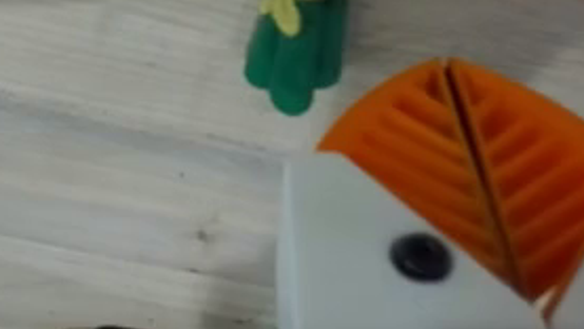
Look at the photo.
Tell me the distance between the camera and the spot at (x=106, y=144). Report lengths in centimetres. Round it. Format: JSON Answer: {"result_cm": 27}
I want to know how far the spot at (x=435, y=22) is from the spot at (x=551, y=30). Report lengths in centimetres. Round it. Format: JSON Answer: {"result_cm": 3}
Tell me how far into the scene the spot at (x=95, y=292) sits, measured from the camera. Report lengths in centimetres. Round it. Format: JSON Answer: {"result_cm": 34}
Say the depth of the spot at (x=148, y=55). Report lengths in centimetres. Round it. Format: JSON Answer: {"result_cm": 24}
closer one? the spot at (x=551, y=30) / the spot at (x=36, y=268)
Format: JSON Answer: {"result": "spot at (x=551, y=30)"}
